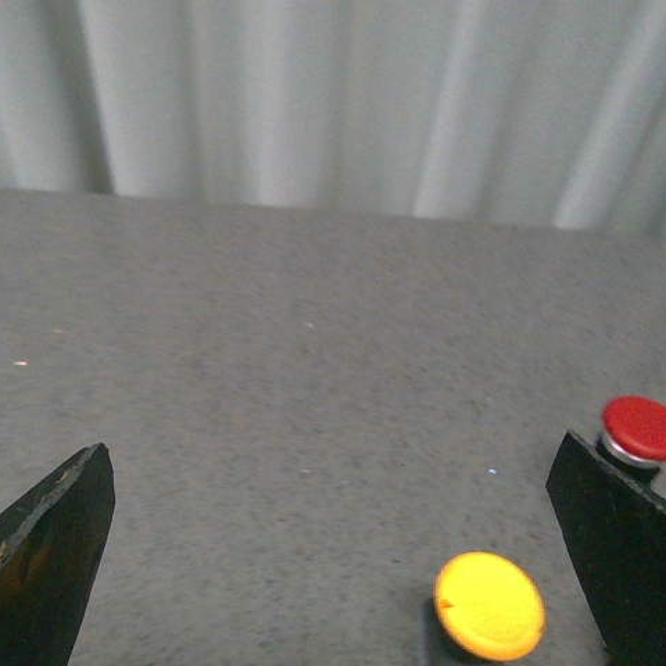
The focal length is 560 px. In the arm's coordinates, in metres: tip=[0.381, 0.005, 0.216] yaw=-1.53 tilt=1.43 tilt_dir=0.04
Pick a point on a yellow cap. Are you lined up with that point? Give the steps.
Yellow cap: pixel (491, 605)
Going straight down, the gripper lands: below the image
Offset right in the image: about 0.073 m
Offset up in the image: about 0.031 m
Image right, in the arm's axes = (cos(yaw), sin(yaw)) = (cos(-1.53), sin(-1.53)) = (0.041, -0.999)
Image up, in the arm's axes = (-sin(yaw), cos(yaw)) = (0.999, 0.041)
Move = offset right * image right + offset up * image up = 0.073 * (0.041, -0.999) + 0.031 * (0.999, 0.041) = (0.034, -0.072) m
Target = tip + move = (0.381, 0.005) + (0.034, -0.072) = (0.415, -0.067) m
Distance to move = sqrt(0.034^2 + (-0.072)^2) = 0.080 m
Lined up (within 0.02 m)? 0.080 >= 0.02, so no
